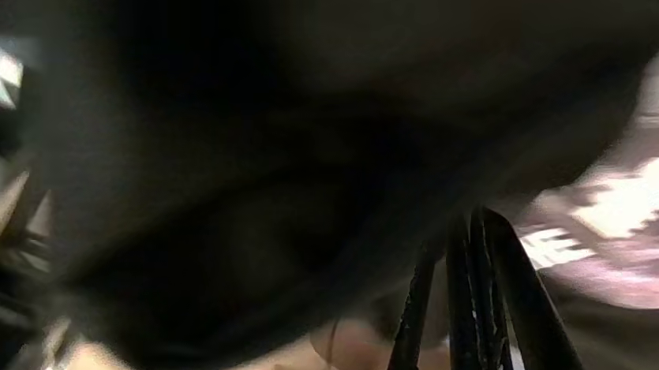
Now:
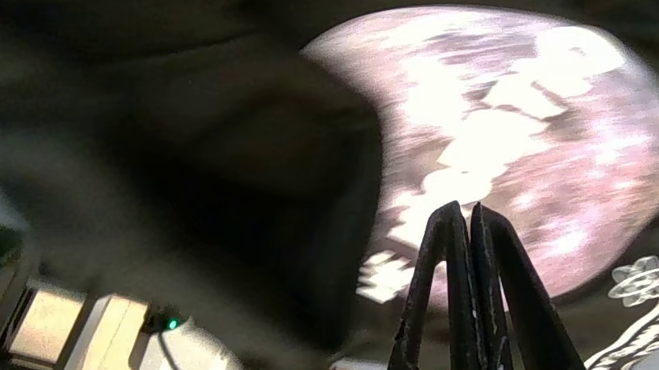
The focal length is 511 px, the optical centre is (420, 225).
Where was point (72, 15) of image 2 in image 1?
out of view
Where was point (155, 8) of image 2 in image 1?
out of view
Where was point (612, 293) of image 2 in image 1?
out of view
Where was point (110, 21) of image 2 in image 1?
out of view
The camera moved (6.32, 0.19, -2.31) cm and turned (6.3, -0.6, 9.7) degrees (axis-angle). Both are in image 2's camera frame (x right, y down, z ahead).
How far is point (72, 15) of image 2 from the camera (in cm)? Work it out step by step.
In image 1: out of view, so can't triangulate
Depth by eye ≈ 10.9 cm
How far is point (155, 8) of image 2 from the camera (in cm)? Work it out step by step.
In image 1: out of view, so can't triangulate
Depth by eye ≈ 11.1 cm
